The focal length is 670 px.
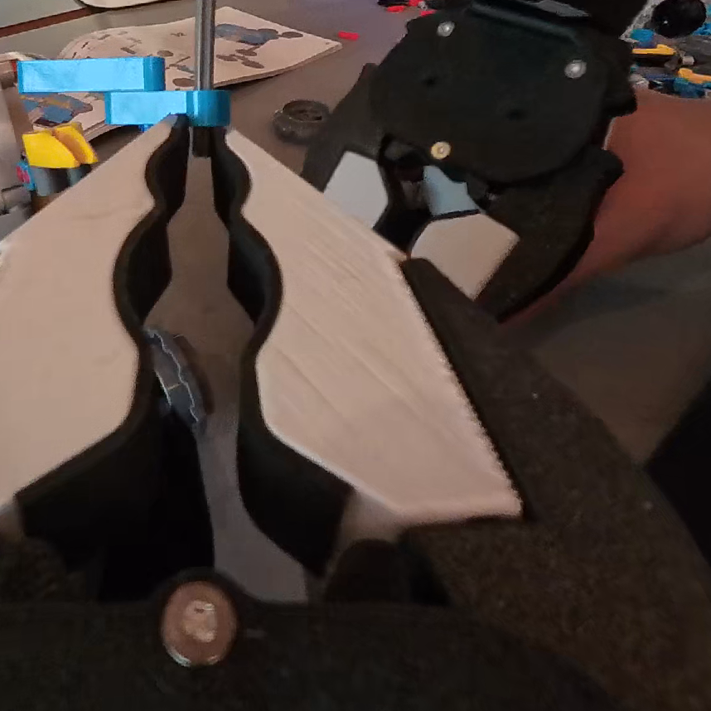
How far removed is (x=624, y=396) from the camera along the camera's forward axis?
28.4 cm

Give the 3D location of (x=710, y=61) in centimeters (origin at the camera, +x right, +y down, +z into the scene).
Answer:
(25.4, -22.0, 51.5)

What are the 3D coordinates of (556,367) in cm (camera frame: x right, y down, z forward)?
(7.4, -0.1, 29.0)

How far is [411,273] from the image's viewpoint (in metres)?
0.097

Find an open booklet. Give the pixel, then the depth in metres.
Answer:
(239, 41), 0.472 metres

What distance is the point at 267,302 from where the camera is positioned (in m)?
0.093

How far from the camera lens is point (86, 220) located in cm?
9.4

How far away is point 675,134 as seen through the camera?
0.828ft

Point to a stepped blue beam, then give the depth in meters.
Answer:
[119,79], 0.138 meters

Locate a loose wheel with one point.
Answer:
(304,115)

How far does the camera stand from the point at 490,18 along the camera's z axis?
20.8cm

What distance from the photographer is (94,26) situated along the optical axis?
0.480 meters

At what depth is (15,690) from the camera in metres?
0.051
